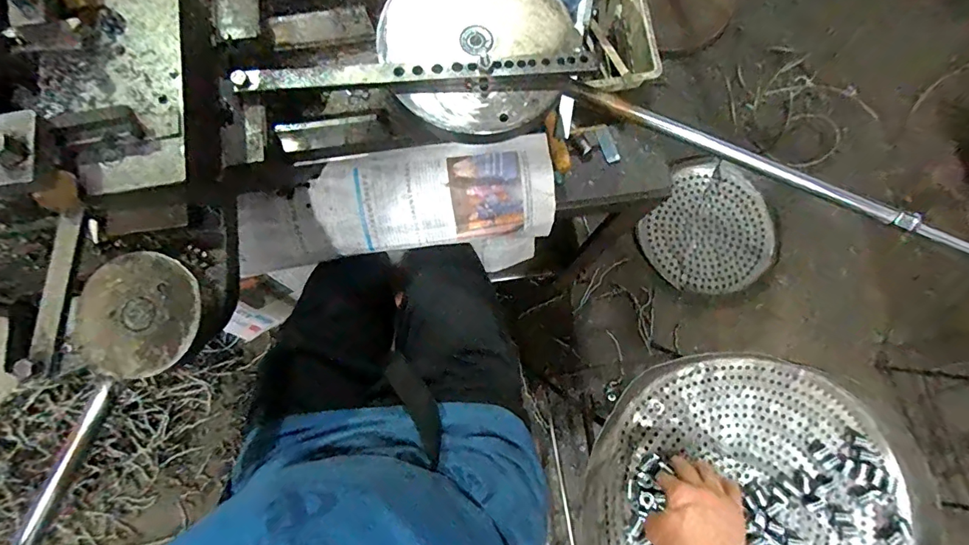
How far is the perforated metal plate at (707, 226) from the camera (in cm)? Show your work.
Edges: (635, 229), (776, 229)
True span: about 39.7 cm
Span in pixels = 776 - 635 = 141 px
Focal length: about 450 px
Depth = focal length * true span / span in pixels = 450 * 39.7 / 141 = 126.7 cm
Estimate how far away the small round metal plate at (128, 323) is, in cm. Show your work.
Edges: (74, 315), (201, 315)
True span: about 10.1 cm
Span in pixels = 201 - 74 = 127 px
Depth = focal length * true span / span in pixels = 450 * 10.1 / 127 = 35.8 cm
